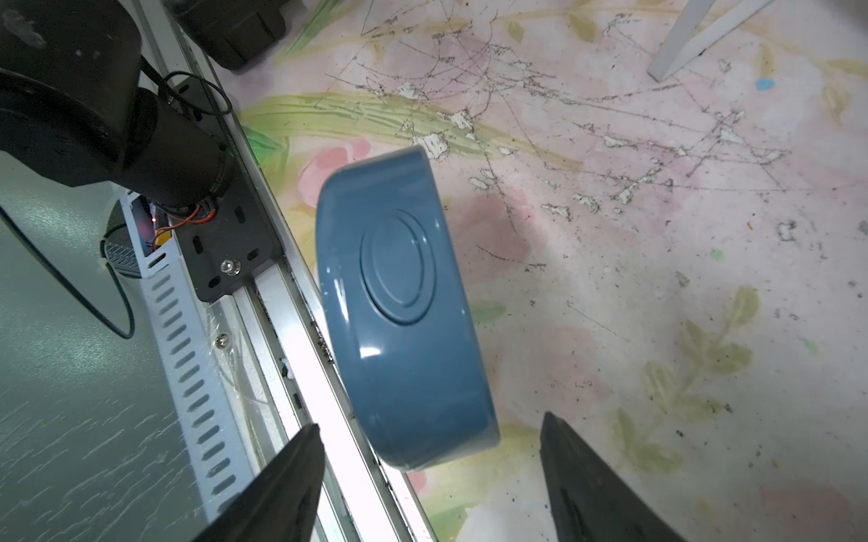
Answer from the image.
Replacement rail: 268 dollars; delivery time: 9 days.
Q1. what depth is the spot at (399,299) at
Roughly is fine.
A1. 3 inches

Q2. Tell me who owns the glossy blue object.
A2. Can't tell from the photo.

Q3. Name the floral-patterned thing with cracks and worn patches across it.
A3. a worn floral table covering

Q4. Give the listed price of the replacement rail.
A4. 268 dollars

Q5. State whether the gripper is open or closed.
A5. The gripper is open.

